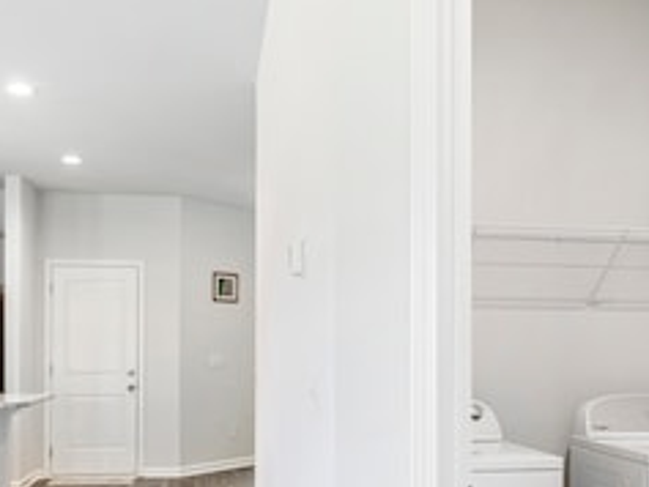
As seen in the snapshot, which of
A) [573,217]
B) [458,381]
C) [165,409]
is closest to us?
[458,381]

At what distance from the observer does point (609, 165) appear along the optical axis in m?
3.29

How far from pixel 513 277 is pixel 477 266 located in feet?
0.49

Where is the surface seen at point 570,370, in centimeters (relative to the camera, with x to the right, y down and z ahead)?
(98, 51, 318)

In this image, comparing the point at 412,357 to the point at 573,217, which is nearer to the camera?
the point at 412,357

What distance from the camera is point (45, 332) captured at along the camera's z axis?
7940 millimetres

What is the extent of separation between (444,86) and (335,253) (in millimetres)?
436

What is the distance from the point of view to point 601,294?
322 centimetres

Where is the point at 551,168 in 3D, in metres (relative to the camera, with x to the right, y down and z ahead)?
(0.91, -0.29, 3.28)

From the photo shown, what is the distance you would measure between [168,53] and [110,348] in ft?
13.6

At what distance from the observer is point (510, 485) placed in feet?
7.99

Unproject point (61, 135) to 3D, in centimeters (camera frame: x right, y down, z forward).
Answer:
(-179, -71, 618)

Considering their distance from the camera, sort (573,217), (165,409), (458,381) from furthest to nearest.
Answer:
(165,409)
(573,217)
(458,381)

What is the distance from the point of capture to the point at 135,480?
7682 millimetres

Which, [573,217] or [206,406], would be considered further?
[206,406]

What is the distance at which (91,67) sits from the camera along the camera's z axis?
4.80 m

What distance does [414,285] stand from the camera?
147cm

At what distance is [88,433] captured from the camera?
7.84m

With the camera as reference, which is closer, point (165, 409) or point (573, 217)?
point (573, 217)

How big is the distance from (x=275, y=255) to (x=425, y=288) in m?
1.75

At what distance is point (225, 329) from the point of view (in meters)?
8.47

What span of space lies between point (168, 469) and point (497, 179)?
5.59m

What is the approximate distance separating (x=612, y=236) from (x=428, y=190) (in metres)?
1.90
